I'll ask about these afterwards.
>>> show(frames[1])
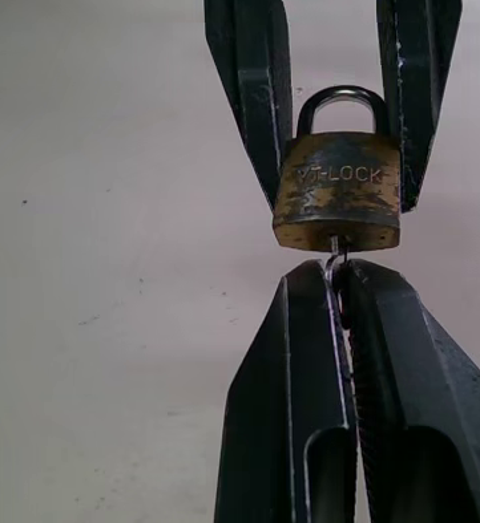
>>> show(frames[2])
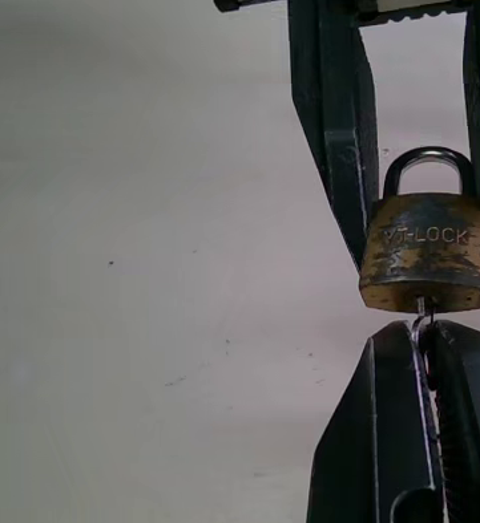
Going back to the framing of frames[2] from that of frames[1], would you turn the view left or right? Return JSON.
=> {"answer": "left"}
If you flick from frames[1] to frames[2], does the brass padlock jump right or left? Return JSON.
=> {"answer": "right"}
